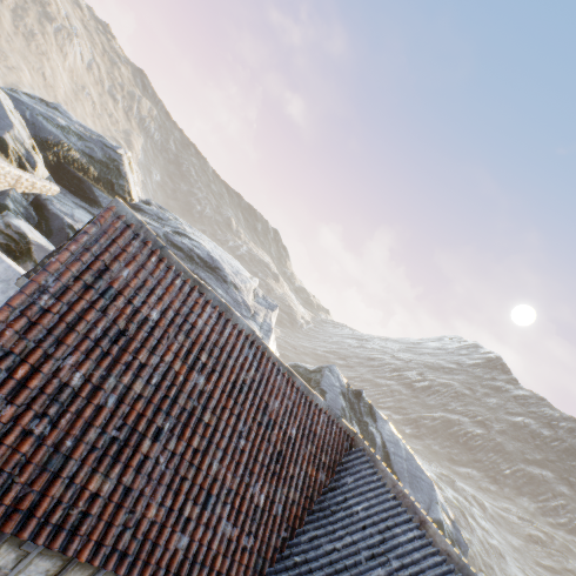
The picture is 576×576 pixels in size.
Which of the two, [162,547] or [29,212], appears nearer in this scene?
[162,547]

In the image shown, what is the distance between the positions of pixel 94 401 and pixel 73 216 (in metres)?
16.0

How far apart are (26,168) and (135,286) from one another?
1562 cm

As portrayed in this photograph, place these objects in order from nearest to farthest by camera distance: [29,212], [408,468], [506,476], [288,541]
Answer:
[288,541]
[29,212]
[408,468]
[506,476]

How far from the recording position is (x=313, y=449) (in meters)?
8.20

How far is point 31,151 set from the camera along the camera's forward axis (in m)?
17.7

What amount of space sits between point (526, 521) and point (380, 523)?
74.4 m

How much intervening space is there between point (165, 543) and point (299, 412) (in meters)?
3.71

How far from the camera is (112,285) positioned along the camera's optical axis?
5.75 m

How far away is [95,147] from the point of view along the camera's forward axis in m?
23.2

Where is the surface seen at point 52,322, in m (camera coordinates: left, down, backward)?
(3.07, 0.47, -5.01)

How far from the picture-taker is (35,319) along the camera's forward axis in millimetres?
4873

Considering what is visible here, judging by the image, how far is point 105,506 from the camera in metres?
4.79

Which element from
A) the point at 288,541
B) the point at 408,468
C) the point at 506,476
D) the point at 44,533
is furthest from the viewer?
the point at 506,476

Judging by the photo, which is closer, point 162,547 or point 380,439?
point 162,547

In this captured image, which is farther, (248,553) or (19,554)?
(248,553)

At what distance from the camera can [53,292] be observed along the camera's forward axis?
16.7 ft

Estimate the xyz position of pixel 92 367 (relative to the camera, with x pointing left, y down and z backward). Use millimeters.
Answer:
(2678, 1105, -5218)

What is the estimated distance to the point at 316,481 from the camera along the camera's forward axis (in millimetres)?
7997

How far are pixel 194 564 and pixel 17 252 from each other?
1196 cm

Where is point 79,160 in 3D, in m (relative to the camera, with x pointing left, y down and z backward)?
(12.02, -7.30, -22.56)

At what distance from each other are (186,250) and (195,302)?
17.8m

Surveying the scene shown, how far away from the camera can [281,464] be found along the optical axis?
7.40 meters
